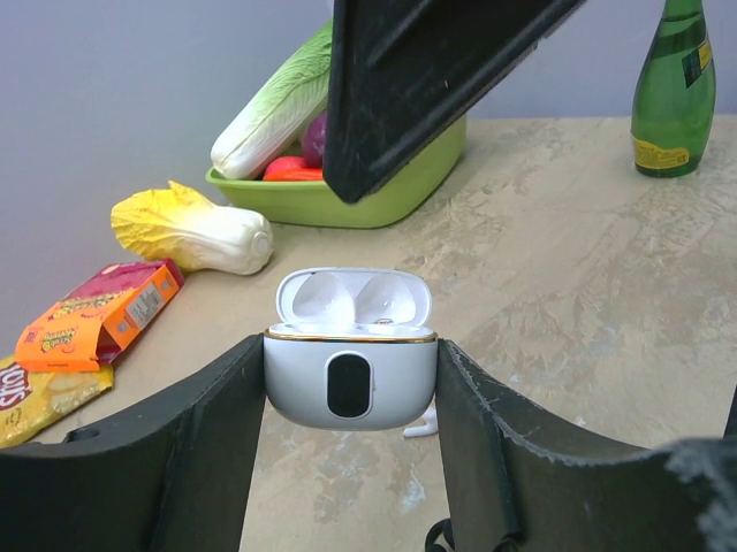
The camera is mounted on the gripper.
Is the spot at (x=402, y=254) farther from the camera than the spot at (x=44, y=260), or is it the other way around?

the spot at (x=44, y=260)

So how far away from us is the spot at (x=197, y=239) in this picture?

approx. 20.8 in

Relative to the spot at (x=526, y=350), how far back does the spot at (x=705, y=79) sit?

approx. 2.2 in

Judge whether the spot at (x=380, y=41) lies more than 1.8 in away from the camera. Write 1 for yes and 0 for no.

1

What's the camera depth reading for the spot at (x=457, y=419)?

approx. 4.3 in

